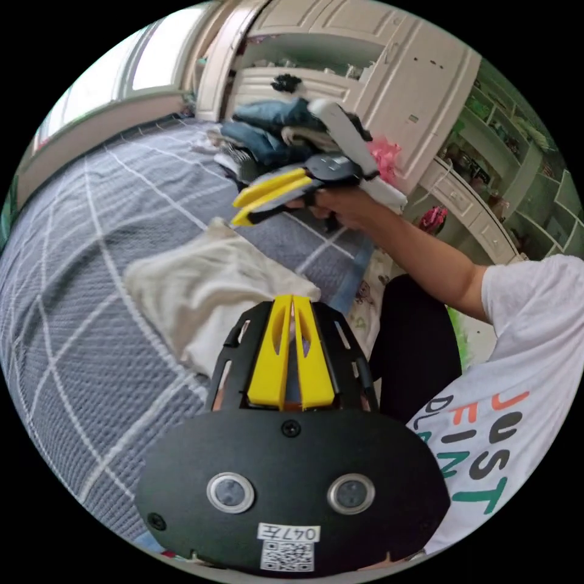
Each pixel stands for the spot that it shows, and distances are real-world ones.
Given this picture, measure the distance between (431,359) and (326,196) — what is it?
0.30 metres

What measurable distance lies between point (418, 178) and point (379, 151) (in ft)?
0.93

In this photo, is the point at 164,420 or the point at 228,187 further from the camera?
the point at 228,187

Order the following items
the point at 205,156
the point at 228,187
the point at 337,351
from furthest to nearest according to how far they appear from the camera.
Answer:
1. the point at 205,156
2. the point at 228,187
3. the point at 337,351

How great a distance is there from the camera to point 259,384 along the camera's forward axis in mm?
65

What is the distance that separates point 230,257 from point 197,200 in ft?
0.67

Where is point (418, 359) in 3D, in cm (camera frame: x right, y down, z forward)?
(21.0, 10.6, 23.0)

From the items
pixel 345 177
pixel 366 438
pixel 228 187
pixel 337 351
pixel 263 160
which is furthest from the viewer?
pixel 228 187

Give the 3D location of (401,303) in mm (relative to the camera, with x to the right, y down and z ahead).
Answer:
(198, 14, 278)

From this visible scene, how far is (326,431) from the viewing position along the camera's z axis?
45 millimetres

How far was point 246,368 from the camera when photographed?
0.231 ft

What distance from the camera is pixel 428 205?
0.66 m

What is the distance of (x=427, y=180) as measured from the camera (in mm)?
580

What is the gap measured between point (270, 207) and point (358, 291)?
0.21 meters

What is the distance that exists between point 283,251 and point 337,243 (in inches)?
5.24

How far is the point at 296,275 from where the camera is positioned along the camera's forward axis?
0.26 meters

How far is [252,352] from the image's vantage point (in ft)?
0.26

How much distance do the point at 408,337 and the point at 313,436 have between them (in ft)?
0.93

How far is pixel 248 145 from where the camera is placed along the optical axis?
0.27 metres

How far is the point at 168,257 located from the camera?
8.38 inches

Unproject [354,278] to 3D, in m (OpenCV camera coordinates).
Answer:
(0.112, -0.032, 0.302)

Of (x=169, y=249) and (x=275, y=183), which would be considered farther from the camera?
(x=169, y=249)

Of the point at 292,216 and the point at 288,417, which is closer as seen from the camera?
the point at 288,417
